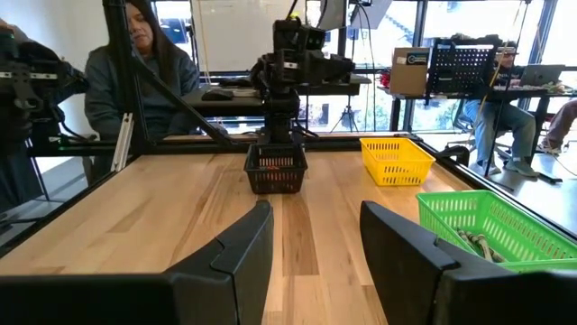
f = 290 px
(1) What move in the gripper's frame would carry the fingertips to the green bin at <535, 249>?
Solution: Right: 26.6 cm, then down: 15.5 cm, then forward: 18.1 cm
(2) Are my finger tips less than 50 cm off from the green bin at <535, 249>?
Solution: Yep
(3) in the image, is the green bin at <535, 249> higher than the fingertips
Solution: Nope
